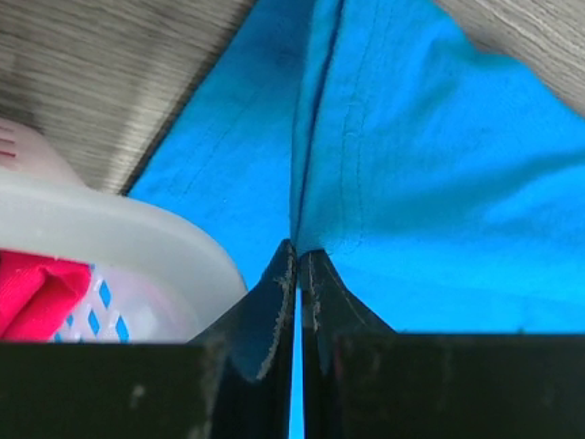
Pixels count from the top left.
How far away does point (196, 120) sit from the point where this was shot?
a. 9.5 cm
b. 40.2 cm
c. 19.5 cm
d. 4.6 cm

c. 19.5 cm

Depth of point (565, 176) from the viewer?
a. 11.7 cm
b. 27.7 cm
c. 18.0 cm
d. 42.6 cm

b. 27.7 cm

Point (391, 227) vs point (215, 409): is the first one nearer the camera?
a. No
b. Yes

a. No

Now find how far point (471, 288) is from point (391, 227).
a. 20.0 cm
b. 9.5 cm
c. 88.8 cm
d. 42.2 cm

b. 9.5 cm

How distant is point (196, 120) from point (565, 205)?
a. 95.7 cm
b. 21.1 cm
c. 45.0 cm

b. 21.1 cm

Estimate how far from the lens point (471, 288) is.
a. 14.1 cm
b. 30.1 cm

b. 30.1 cm

